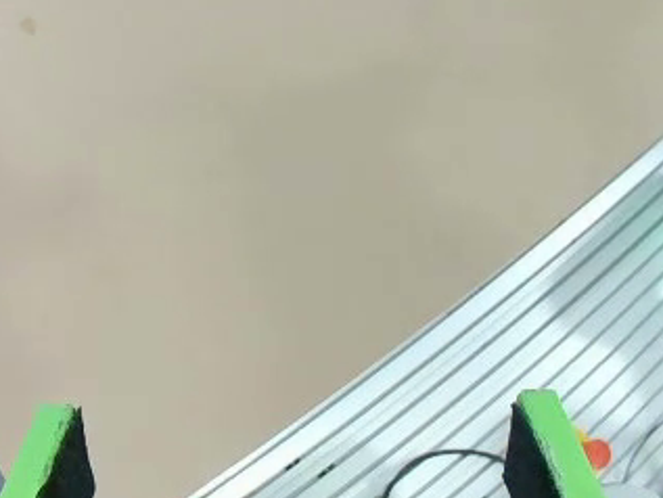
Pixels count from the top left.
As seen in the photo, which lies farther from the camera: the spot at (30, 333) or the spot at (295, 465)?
the spot at (295, 465)
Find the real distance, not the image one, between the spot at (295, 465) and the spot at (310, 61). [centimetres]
45.5 cm
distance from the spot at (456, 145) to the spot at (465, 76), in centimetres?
8.6 cm
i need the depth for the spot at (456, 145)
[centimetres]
81.9 cm
